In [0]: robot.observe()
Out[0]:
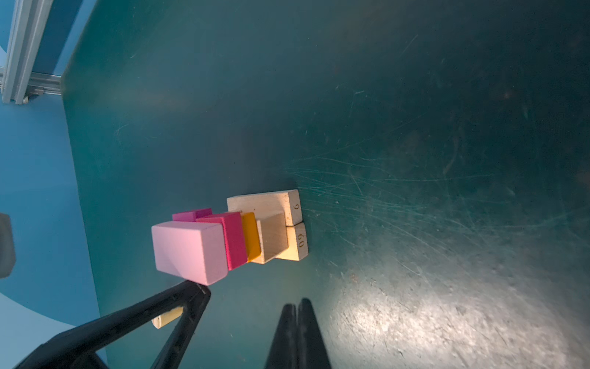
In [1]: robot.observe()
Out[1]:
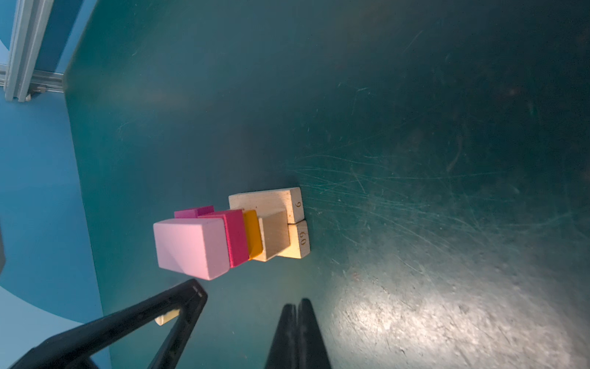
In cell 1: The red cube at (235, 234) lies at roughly 6.0in from the camera.
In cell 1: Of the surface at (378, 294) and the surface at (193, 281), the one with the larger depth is the surface at (378, 294).
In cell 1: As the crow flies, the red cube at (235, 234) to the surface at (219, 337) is 8.2in.
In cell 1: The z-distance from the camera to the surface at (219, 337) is 11.7in.
